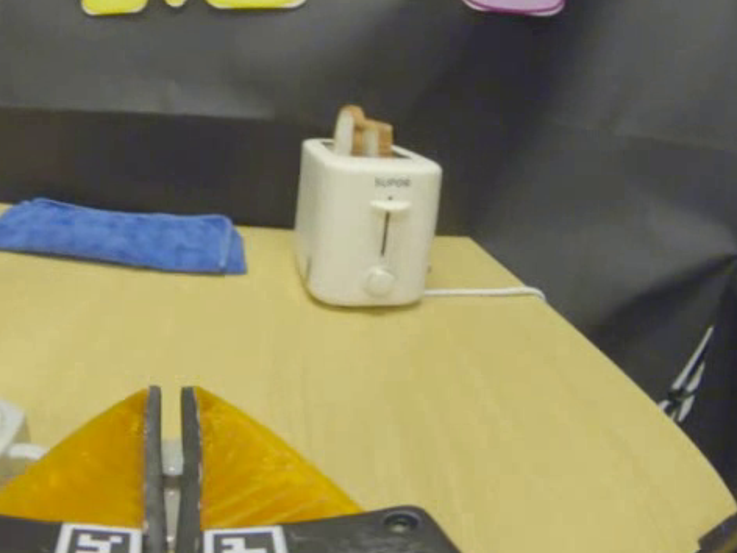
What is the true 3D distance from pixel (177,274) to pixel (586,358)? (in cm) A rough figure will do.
45 cm

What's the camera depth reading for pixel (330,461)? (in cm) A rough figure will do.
29 cm

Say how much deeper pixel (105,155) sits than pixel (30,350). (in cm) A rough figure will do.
32 cm

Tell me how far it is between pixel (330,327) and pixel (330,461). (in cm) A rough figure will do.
20 cm

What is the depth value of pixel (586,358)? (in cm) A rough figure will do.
44 cm

